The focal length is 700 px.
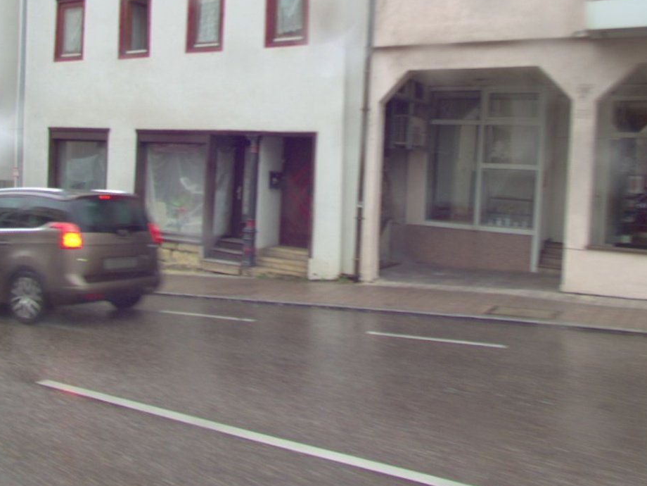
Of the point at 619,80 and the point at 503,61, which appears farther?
the point at 503,61

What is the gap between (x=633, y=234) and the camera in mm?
14320

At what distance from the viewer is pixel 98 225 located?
25.1 feet

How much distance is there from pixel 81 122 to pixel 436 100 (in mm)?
7502

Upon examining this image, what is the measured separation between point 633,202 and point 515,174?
114 inches

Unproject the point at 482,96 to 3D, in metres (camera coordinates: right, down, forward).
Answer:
(2.97, -2.70, 13.35)

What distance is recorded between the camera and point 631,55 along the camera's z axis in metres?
9.73

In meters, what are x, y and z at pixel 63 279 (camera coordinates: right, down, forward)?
(-2.93, 0.41, 7.76)

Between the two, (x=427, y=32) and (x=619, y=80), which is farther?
(x=427, y=32)

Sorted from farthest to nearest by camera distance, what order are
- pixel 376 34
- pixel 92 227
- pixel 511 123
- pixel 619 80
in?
pixel 511 123 > pixel 376 34 > pixel 619 80 > pixel 92 227

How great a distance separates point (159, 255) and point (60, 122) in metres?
8.55

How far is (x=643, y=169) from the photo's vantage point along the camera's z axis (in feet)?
42.7

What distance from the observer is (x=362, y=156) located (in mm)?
11725

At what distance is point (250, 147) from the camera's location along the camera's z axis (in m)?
13.9

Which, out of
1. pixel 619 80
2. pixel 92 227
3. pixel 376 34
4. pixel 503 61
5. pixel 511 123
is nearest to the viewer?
pixel 92 227

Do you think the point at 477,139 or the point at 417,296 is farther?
the point at 477,139

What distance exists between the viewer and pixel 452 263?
13.4 meters

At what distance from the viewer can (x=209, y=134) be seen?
13.0m

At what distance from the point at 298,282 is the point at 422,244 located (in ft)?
8.88

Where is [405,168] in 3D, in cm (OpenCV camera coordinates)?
(157, -140, 1370)

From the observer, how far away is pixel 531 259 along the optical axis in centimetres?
1271

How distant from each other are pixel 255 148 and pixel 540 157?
4.98 metres

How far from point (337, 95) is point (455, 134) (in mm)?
2977
